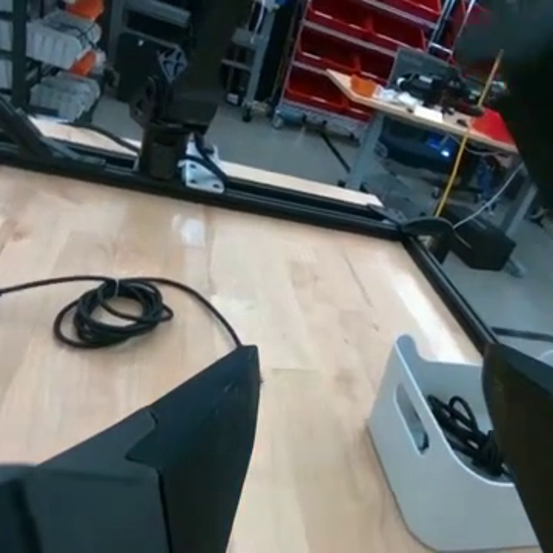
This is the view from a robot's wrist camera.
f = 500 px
Prompt: Relative to the hand, does the small white plastic bin at column 461, row 507 fall on the left or right? Reply in plain English.
Response: right

Prompt: In camera terms, does the TCP go up or down to point at the small white plastic bin at column 461, row 507? Reply in plain English.
Response: Nudge it down.

Prompt: How far to go forward till I'm level with the small white plastic bin at column 461, row 507? Reply in plain English.
Response: Roughly 5.2 in.

